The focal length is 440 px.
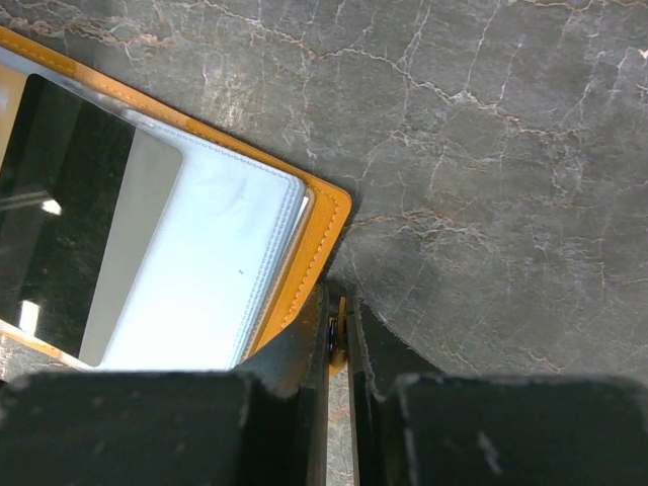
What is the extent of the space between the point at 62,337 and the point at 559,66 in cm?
19.0

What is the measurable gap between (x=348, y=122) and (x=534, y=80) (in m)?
0.06

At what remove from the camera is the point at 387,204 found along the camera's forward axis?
145 millimetres

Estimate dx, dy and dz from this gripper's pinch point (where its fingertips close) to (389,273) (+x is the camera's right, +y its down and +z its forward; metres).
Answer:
(0.017, -0.007, 0.000)

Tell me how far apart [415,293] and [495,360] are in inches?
1.51

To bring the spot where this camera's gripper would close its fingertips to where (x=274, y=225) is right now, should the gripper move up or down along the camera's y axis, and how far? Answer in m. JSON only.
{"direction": "up", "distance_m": 0.023}

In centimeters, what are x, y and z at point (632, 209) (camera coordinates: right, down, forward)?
(10.0, -1.1, 13.6)

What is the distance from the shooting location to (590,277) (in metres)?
0.14

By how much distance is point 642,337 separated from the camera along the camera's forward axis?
145 mm

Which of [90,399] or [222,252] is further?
[222,252]

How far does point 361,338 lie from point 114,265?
9.6cm

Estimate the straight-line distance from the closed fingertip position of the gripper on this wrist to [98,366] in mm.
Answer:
92

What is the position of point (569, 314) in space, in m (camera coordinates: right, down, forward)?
(0.085, 0.025, 0.146)

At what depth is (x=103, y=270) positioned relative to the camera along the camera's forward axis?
151 millimetres

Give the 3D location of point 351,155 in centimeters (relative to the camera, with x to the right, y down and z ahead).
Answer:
(0.9, -2.9, 14.3)

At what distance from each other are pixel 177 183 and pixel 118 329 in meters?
0.06

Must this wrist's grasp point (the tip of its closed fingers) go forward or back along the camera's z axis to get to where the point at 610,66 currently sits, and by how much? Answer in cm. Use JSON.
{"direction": "back", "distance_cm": 2.1}

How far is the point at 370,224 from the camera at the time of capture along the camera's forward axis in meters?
0.15

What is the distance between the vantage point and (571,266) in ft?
0.47

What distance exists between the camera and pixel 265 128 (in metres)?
0.14

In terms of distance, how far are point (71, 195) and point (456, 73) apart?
13.0 cm

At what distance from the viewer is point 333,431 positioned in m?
0.10

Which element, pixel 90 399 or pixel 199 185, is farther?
pixel 199 185

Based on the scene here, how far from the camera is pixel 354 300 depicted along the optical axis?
0.13 meters
